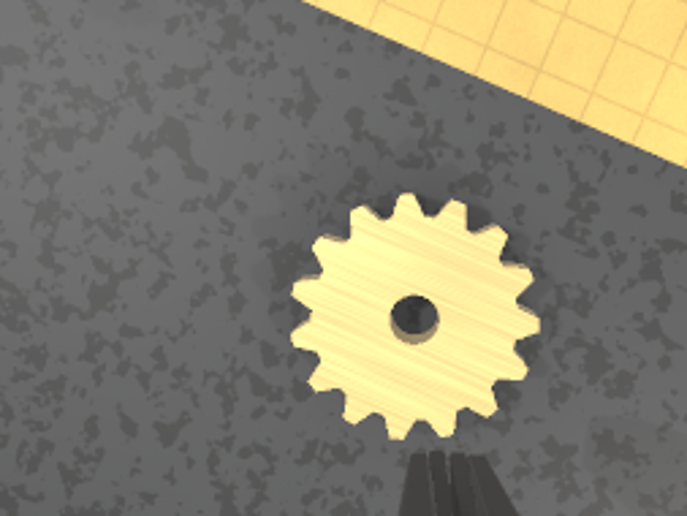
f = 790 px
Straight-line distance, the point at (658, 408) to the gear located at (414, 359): 6.2 centimetres.
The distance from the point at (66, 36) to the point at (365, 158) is 7.4 centimetres.
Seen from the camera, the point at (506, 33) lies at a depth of 17.9 centimetres.
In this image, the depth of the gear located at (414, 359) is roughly 17.7 centimetres.
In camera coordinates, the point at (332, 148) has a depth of 18.6 centimetres.
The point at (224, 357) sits 19.4 centimetres from the camera.
